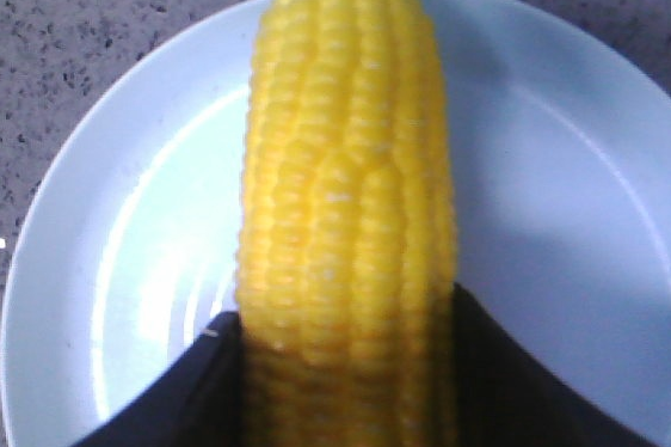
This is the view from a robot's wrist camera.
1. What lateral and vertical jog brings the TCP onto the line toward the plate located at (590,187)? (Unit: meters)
0.059 right, 0.020 up
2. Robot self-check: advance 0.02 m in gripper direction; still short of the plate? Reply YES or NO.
YES.
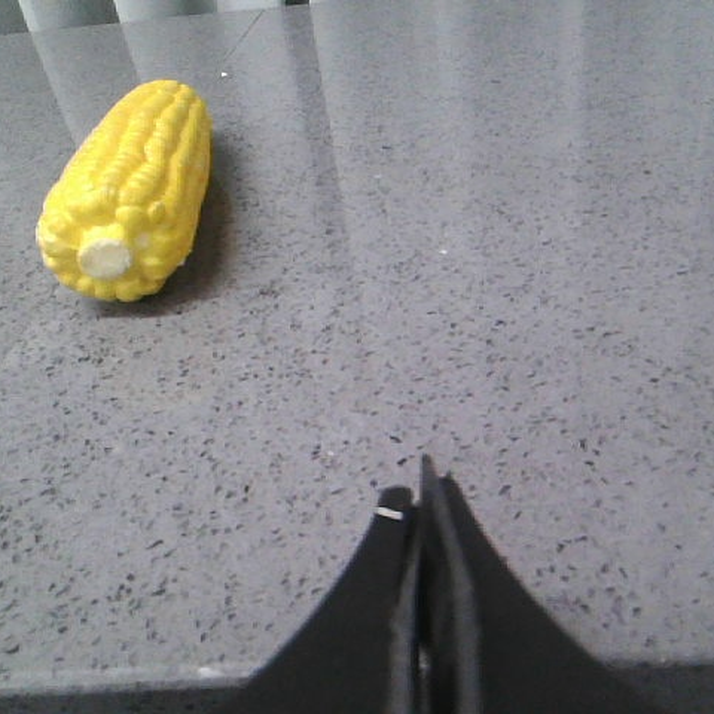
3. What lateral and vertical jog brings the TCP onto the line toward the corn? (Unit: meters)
0.098 left, 0.023 up
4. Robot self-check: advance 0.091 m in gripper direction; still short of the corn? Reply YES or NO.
YES.
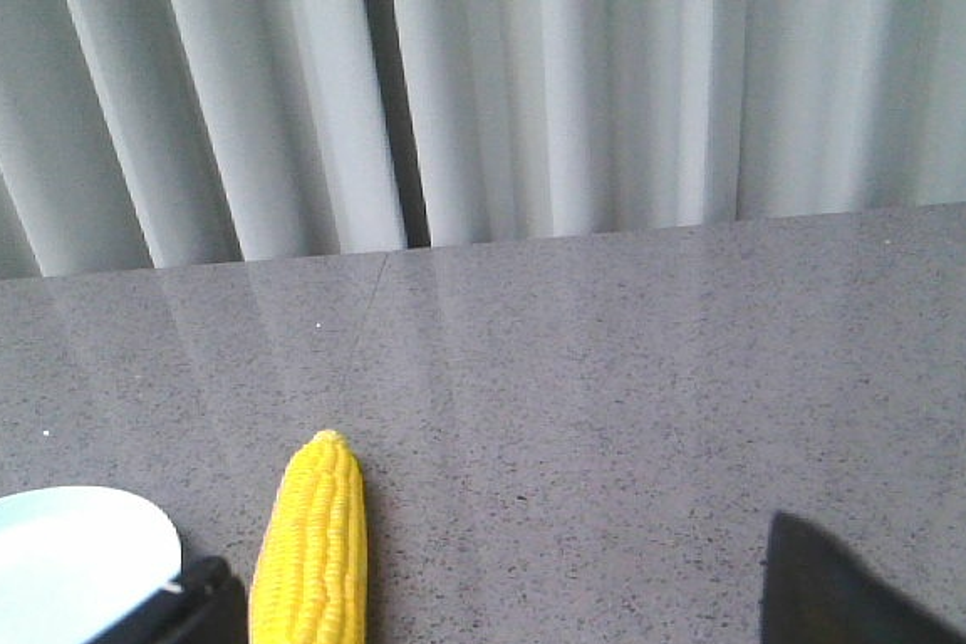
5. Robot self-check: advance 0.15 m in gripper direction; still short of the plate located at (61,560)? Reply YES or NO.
YES.
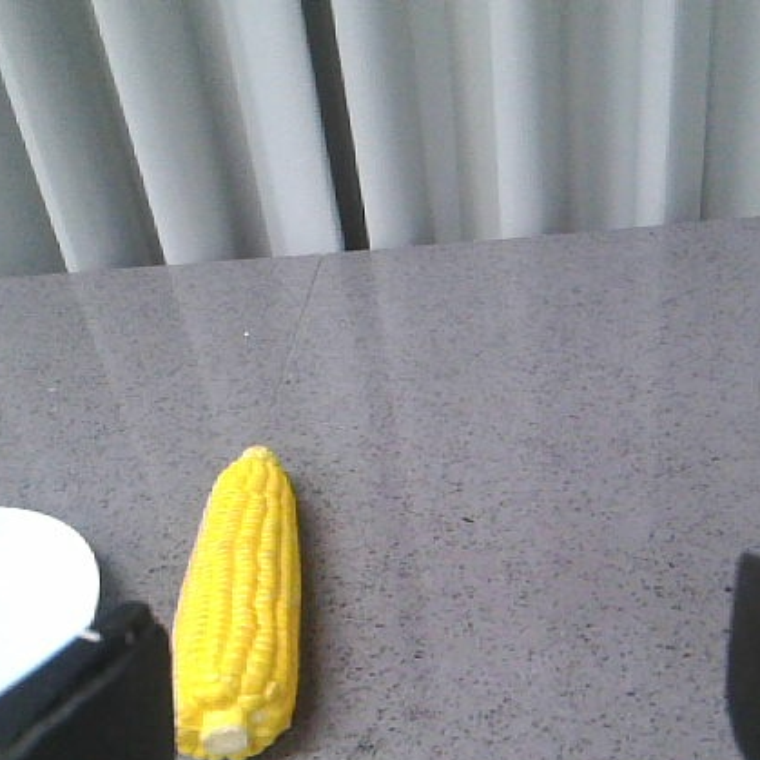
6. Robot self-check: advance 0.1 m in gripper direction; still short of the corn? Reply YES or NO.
YES.
